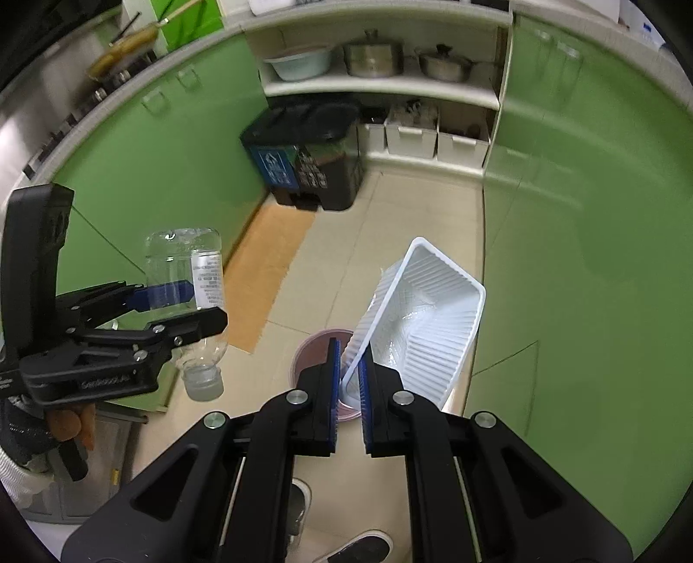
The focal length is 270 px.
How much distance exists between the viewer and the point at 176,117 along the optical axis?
1.772 feet

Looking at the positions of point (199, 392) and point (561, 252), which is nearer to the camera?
point (199, 392)

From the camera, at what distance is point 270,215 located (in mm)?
1088

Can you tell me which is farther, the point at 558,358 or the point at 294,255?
the point at 294,255

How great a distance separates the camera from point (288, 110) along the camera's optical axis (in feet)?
2.789

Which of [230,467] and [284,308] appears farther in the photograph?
[284,308]

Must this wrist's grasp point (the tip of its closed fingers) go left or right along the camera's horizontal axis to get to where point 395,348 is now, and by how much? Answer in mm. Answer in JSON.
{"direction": "right", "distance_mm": 28}

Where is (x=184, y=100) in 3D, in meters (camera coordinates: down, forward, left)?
(-0.524, 0.536, 0.470)

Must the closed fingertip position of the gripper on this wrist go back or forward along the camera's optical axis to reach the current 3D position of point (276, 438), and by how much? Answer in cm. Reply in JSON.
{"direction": "back", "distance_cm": 7.0}

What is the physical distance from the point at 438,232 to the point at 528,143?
0.517 meters

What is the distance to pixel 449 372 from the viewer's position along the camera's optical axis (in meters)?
0.121

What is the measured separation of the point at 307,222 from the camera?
103.9 centimetres

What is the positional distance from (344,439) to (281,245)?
72.1 centimetres

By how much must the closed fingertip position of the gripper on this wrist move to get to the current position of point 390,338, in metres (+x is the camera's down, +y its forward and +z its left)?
(-0.002, 0.024, -0.025)

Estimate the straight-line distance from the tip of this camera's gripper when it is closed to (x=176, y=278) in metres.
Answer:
0.128

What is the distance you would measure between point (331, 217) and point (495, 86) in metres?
0.874

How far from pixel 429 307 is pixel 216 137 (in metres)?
0.901

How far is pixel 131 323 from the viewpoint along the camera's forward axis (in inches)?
22.71

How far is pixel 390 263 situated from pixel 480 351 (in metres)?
0.417

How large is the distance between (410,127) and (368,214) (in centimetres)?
39.5

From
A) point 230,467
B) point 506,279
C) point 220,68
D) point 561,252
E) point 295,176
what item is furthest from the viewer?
point 295,176

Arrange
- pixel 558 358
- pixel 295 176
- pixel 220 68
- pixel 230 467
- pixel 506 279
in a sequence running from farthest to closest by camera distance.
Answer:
pixel 295 176
pixel 220 68
pixel 506 279
pixel 558 358
pixel 230 467

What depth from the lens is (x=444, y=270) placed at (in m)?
0.127

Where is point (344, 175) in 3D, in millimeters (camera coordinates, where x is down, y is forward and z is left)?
(-368, 881, 8)

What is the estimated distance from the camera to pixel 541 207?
374 millimetres

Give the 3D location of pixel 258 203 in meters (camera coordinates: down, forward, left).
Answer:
(-0.339, 1.092, 0.383)

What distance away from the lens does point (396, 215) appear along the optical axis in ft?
3.263
